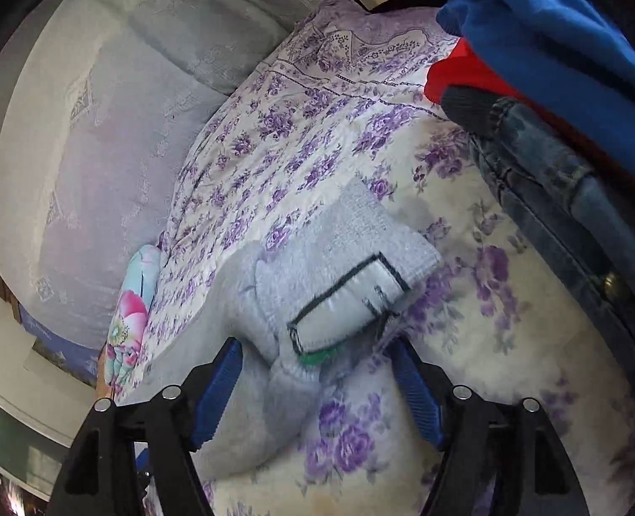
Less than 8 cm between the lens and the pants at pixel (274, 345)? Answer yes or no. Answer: no
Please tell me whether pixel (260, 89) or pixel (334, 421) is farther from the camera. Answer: pixel (260, 89)
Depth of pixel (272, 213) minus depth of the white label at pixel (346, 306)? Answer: 21.8 cm
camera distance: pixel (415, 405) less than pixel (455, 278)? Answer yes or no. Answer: yes
